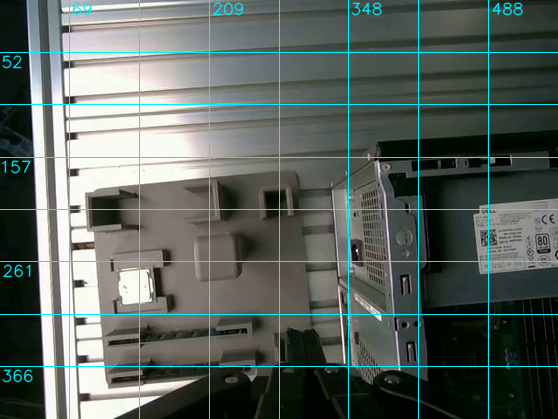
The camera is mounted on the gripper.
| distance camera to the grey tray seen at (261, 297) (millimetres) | 360 |
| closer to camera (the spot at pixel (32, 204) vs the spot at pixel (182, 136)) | spot at pixel (182, 136) |
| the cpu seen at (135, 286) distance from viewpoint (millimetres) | 347 |
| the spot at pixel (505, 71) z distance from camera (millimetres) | 374 |
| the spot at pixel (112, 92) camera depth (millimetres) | 373 |
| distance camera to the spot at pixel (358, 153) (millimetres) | 371 |
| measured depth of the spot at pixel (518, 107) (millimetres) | 373 |
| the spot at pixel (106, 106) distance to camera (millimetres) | 373 |
